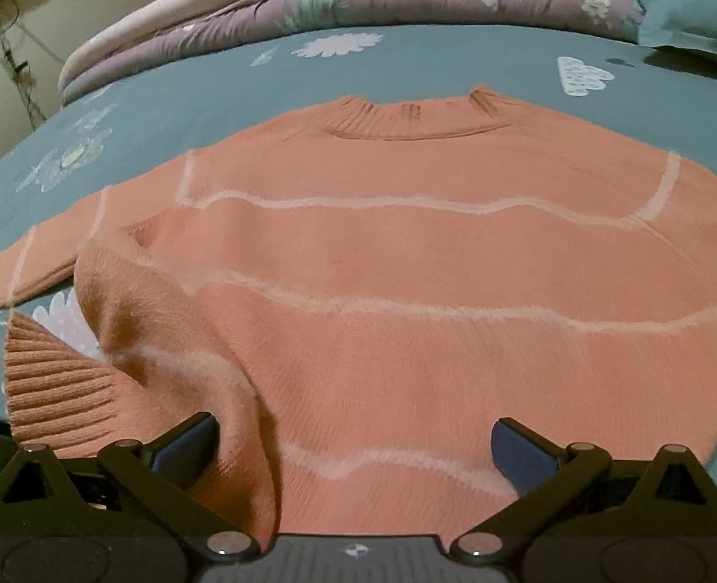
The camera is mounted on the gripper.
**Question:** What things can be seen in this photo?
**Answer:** A striped knit sweater, a flowered sheet, folded bedding at the back, a cord by the wall and a black gripper.

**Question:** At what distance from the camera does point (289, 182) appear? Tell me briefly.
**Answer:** Approximately 322 mm.

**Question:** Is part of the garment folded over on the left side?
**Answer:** Yes, it is

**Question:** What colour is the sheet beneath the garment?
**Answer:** Teal blue

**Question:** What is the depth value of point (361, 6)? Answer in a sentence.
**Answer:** It's about 674 mm away.

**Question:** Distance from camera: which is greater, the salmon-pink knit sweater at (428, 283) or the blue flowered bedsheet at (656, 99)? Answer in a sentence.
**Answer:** The more distant is the blue flowered bedsheet.

